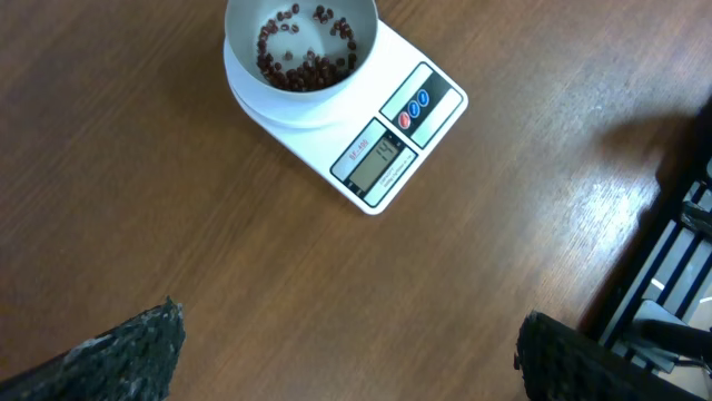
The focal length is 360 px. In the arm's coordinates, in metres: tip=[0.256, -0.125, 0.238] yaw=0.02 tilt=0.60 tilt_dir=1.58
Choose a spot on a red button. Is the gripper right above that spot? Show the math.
Red button: pixel (404, 118)
Where the gripper would land: (354, 274)
Offset right in the picture ≈ 0.047 m
Offset up in the picture ≈ 0.147 m
Picture right, in the arm's axes = (cos(yaw), sin(yaw)) = (cos(0.02), sin(0.02)) = (1.000, 0.020)
Picture up, in the arm's axes = (-sin(yaw), cos(yaw)) = (-0.020, 1.000)
Move = offset right · picture right + offset up · picture up = 0.047 · (1.000, 0.020) + 0.147 · (-0.020, 1.000) = (0.044, 0.148) m
Goal = tip + move = (0.256, -0.125) + (0.044, 0.148) = (0.300, 0.023) m
Distance to move = √(0.044² + 0.148²) = 0.154 m
Lined up (within 0.02 m)? 0.154 ≥ 0.02, so no
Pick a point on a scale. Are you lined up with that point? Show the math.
Scale: pixel (364, 135)
Where the gripper would land: (354, 274)
Offset right in the picture ≈ 0.009 m
Offset up in the picture ≈ 0.129 m
Picture right, in the arm's axes = (cos(yaw), sin(yaw)) = (cos(0.02), sin(0.02)) = (1.000, 0.020)
Picture up, in the arm's axes = (-sin(yaw), cos(yaw)) = (-0.020, 1.000)
Move = offset right · picture right + offset up · picture up = 0.009 · (1.000, 0.020) + 0.129 · (-0.020, 1.000) = (0.006, 0.129) m
Goal = tip + move = (0.256, -0.125) + (0.006, 0.129) = (0.262, 0.004) m
Distance to move = √(0.006² + 0.129²) = 0.129 m
Lined up (within 0.02 m)? 0.129 ≥ 0.02, so no
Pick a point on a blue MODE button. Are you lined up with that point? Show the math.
Blue MODE button: pixel (424, 98)
Where the gripper would land: (354, 274)
Offset right in the picture ≈ 0.066 m
Offset up in the picture ≈ 0.168 m
Picture right, in the arm's axes = (cos(yaw), sin(yaw)) = (cos(0.02), sin(0.02)) = (1.000, 0.020)
Picture up, in the arm's axes = (-sin(yaw), cos(yaw)) = (-0.020, 1.000)
Move = offset right · picture right + offset up · picture up = 0.066 · (1.000, 0.020) + 0.168 · (-0.020, 1.000) = (0.063, 0.169) m
Goal = tip + move = (0.256, -0.125) + (0.063, 0.169) = (0.319, 0.044) m
Distance to move = √(0.063² + 0.169²) = 0.180 m
Lined up (within 0.02 m)? 0.180 ≥ 0.02, so no
